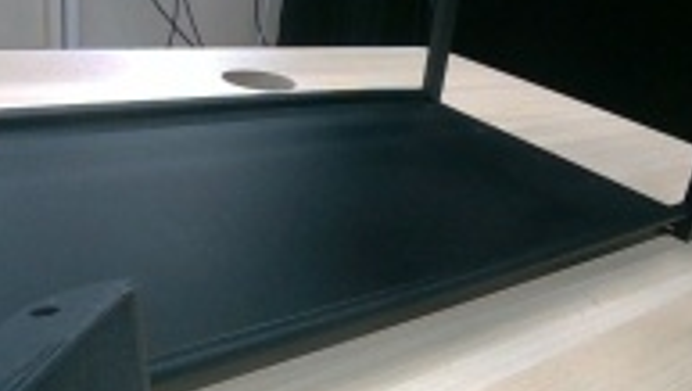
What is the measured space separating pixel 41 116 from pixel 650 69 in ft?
3.527

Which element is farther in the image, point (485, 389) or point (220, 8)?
point (220, 8)

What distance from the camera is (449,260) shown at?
0.298 m

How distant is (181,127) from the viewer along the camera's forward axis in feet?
1.292

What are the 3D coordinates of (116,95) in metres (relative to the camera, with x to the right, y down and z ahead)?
(-0.128, -0.056, 0.466)

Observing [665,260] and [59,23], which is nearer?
[665,260]

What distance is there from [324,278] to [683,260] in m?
0.182

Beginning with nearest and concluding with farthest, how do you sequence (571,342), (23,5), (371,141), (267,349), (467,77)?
(267,349), (571,342), (371,141), (467,77), (23,5)

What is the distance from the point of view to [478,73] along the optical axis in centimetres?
65.9

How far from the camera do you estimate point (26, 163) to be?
332 millimetres

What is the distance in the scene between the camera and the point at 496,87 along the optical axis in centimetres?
62.0

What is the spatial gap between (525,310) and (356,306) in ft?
0.244

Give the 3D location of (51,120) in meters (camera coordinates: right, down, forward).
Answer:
(-0.130, -0.033, 0.372)

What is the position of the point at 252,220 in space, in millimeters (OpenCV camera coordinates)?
(-35, 10, 310)

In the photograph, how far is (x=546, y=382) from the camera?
0.242 metres

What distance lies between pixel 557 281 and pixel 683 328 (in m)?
0.053

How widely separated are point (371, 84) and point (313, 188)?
240mm

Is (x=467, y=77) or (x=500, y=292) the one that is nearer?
(x=500, y=292)

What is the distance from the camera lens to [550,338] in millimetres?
269

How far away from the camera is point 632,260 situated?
0.342m

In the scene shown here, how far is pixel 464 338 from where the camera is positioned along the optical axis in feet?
0.860

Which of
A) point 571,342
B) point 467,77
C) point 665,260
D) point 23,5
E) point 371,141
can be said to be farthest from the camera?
point 23,5

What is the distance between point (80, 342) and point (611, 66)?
1.311m
